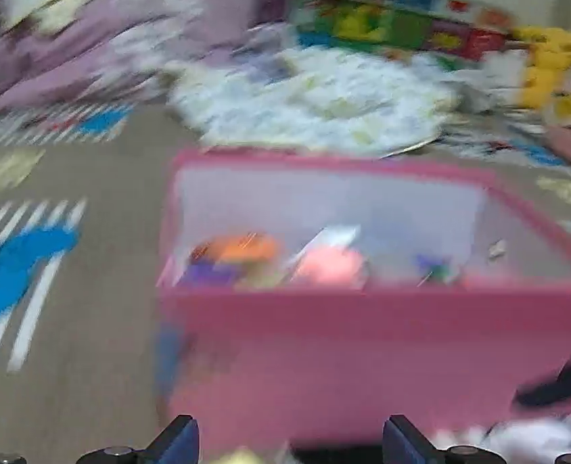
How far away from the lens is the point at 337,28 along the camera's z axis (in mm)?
1730

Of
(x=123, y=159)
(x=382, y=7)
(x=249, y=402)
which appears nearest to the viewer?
(x=249, y=402)

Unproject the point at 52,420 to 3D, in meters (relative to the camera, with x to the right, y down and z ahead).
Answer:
(-0.139, 0.107, 0.261)

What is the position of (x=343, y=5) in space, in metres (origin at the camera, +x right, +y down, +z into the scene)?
(0.201, -0.818, 1.685)

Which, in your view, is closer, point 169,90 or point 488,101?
point 169,90

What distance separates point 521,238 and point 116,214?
41.2cm

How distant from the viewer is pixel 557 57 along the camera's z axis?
5.375ft

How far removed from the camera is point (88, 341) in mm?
336

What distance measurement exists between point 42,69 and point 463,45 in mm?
1507

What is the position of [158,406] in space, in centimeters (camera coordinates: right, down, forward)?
(-7.8, 10.4, 28.7)

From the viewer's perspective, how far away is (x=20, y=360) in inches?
11.96

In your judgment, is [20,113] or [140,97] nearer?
[20,113]

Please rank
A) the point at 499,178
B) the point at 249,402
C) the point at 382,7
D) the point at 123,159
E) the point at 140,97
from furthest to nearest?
the point at 382,7 → the point at 140,97 → the point at 499,178 → the point at 123,159 → the point at 249,402

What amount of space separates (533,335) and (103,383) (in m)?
0.264

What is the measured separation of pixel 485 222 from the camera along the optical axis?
0.451m

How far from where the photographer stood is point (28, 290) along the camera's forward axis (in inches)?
15.18

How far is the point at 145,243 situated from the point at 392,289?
12.44 inches

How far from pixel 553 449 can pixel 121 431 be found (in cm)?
27.5

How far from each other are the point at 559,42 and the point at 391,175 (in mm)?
1722

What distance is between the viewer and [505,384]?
274 millimetres

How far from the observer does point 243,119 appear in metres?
0.938

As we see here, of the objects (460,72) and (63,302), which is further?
(460,72)

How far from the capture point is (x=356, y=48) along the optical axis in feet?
5.855
